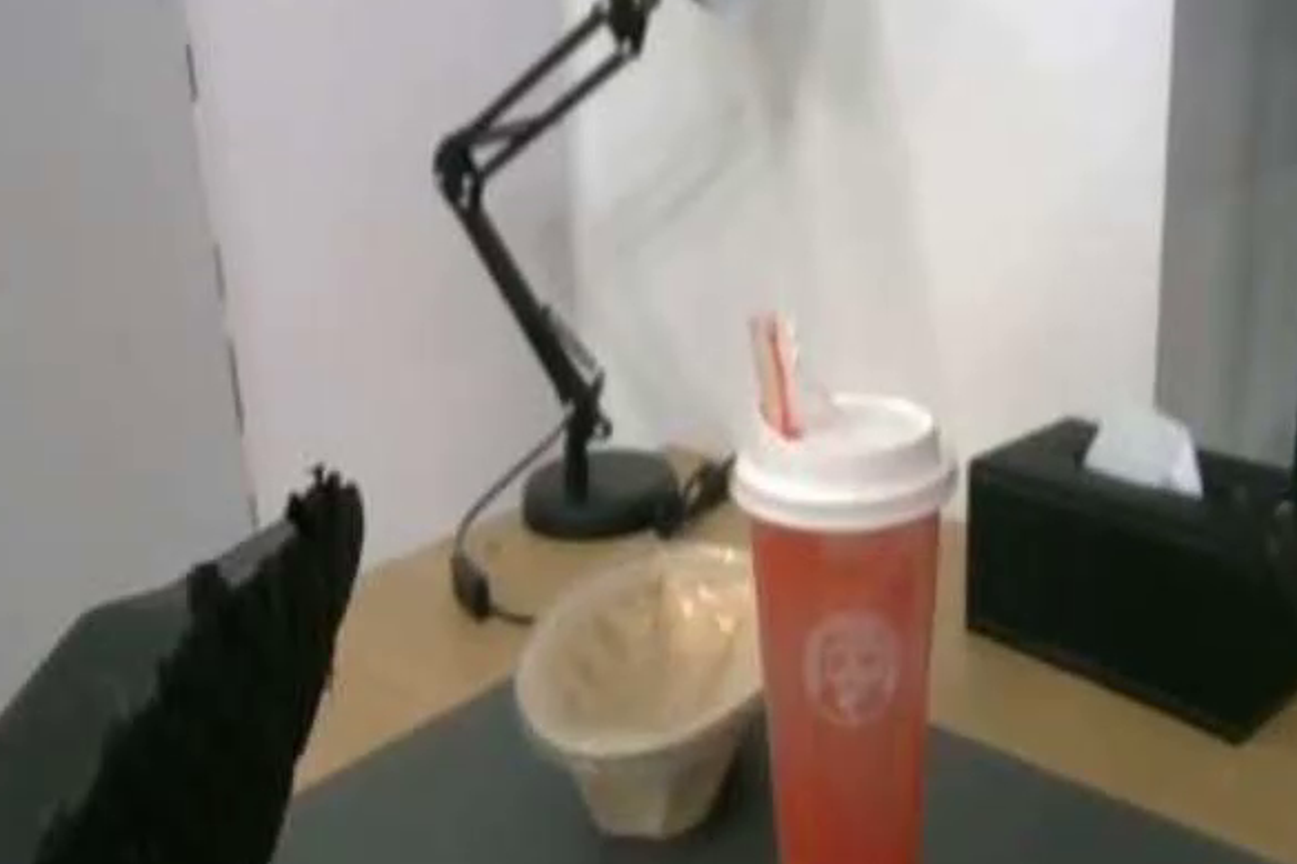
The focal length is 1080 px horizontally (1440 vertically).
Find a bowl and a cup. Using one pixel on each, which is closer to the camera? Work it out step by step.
Bowl: pixel (642, 685), depth ≈ 64.2 cm
Cup: pixel (849, 702), depth ≈ 42.1 cm
Comparison: 42.1 < 64.2
Closer to the camera: cup
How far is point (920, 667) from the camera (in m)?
0.429
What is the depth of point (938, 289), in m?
0.929
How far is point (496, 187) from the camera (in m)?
1.223
